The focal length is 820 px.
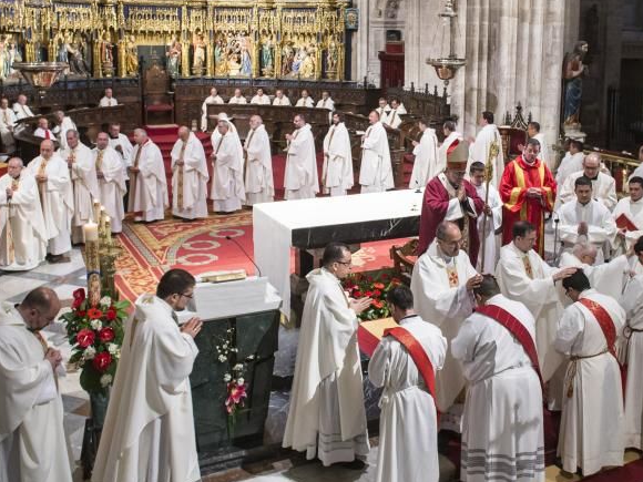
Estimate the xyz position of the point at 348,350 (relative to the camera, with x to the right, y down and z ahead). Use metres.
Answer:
(0.19, 0.77, 5.87)

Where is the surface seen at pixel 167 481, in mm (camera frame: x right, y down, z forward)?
(-961, 1500, 5213)

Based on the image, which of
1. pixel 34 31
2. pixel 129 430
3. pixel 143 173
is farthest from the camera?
pixel 34 31

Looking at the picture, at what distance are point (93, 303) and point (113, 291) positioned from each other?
254mm

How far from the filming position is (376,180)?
609 inches

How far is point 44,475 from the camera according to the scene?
4.98 metres

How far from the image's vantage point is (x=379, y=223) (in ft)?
30.1

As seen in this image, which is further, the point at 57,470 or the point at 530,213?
the point at 530,213

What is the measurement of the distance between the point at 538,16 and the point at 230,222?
6.70m

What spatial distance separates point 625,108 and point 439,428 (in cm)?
2079

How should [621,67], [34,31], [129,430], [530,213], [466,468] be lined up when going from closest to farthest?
[129,430], [466,468], [530,213], [34,31], [621,67]

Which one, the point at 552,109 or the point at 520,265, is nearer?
the point at 520,265

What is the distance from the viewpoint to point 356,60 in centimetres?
2438

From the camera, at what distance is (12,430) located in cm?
487

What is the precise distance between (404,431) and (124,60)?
20863 millimetres

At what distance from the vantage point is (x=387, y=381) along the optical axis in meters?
5.36

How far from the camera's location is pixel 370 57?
77.6 feet

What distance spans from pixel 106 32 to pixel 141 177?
38.0 ft

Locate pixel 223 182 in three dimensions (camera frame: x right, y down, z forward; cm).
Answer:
(-178, -107, 1484)

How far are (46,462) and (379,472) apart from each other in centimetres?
211

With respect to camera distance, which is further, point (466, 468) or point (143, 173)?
point (143, 173)

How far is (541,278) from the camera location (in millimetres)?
6864

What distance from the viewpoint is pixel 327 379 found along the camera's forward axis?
5.91 m
